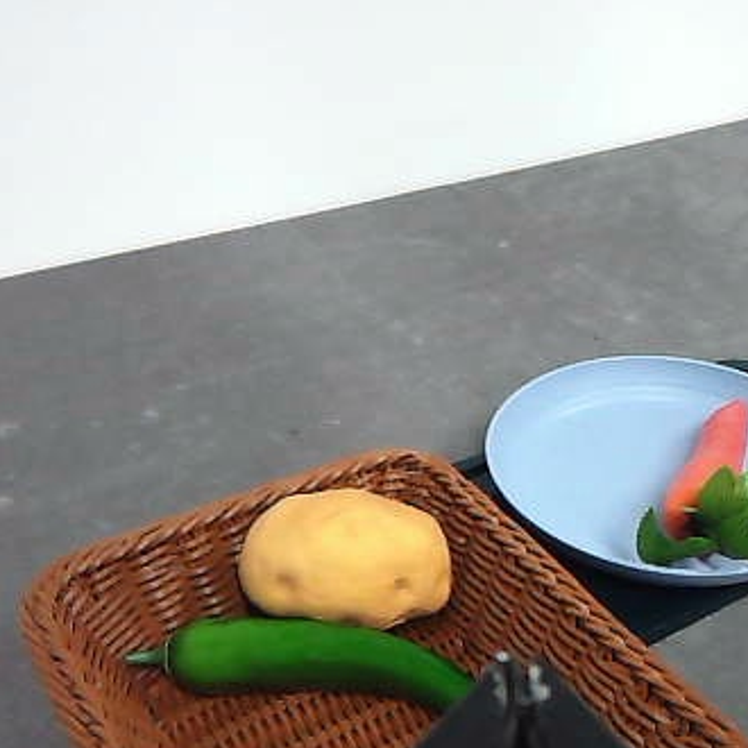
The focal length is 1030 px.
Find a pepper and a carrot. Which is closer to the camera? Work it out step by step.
Pepper: at (214, 653), depth ~ 41.9 cm
Carrot: at (721, 438), depth ~ 59.0 cm
Depths: 41.9 < 59.0
Closer: pepper
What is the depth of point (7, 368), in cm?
65.7
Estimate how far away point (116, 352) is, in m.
0.676
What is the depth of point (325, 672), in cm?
42.2
